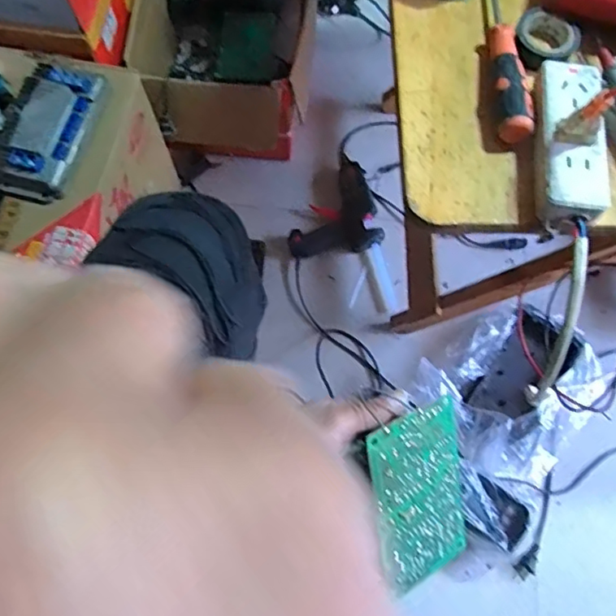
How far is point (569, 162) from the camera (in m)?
0.396
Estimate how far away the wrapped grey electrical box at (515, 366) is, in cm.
90.2
